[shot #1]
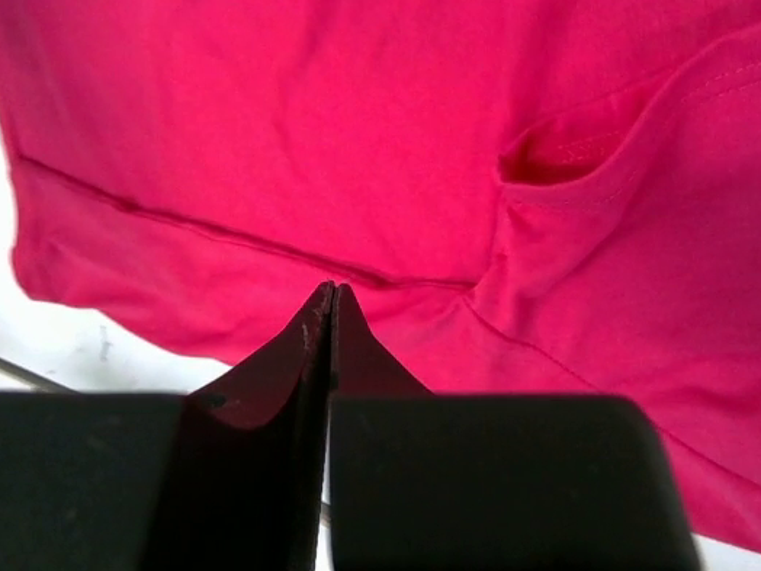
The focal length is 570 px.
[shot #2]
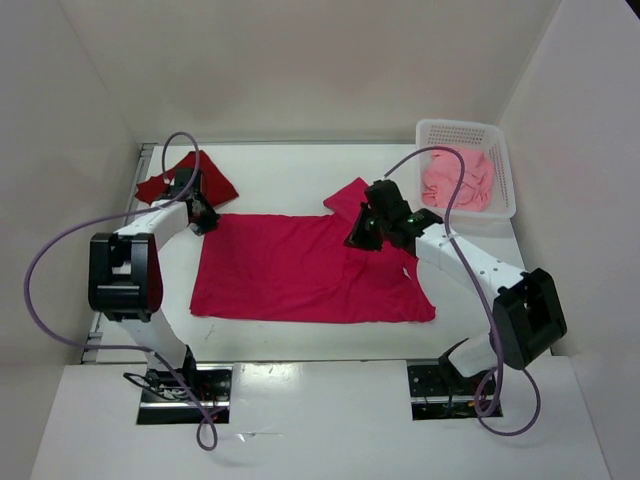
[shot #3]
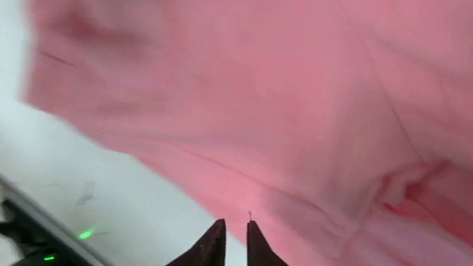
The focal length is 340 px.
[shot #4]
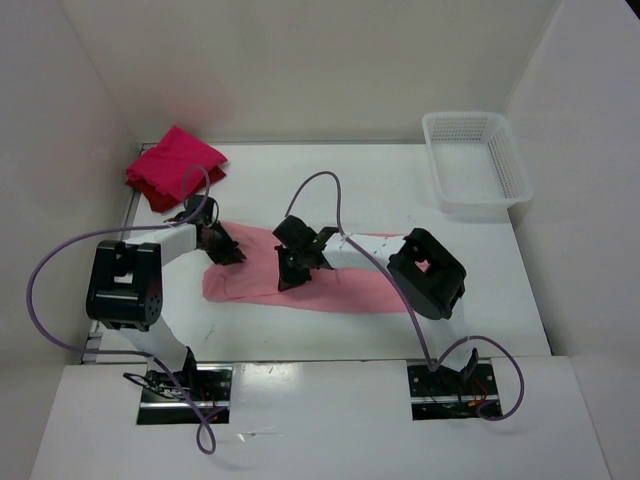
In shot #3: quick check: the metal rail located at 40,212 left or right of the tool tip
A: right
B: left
B
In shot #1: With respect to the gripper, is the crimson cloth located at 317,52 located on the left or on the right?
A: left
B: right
A
